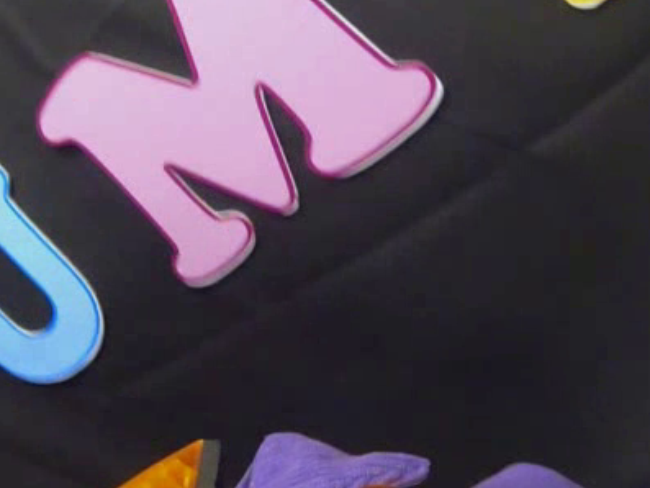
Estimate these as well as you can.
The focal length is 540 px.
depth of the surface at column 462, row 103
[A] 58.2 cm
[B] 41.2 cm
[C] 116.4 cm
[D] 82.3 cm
B
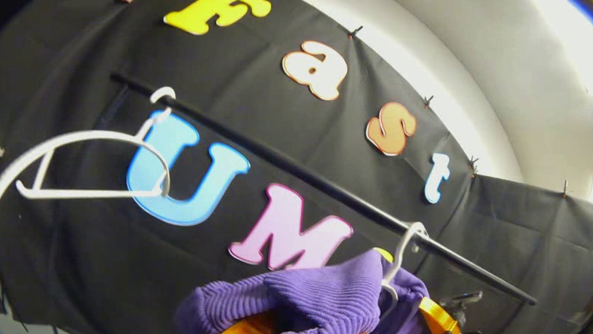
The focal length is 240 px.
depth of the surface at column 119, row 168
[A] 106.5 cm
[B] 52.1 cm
B
